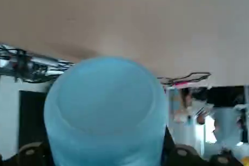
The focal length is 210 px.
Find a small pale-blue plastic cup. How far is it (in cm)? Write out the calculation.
Pixel: (107, 112)
Edges: (44, 122), (166, 122)
Apparent span = 166 - 44 = 122 px
True span ≈ 5.6 cm
Depth = focal length * true span / apparent span = 210 * 5.6 / 122 = 9.6 cm
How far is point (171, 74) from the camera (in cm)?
86.3
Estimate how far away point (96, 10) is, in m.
0.344
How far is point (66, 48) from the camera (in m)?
0.575
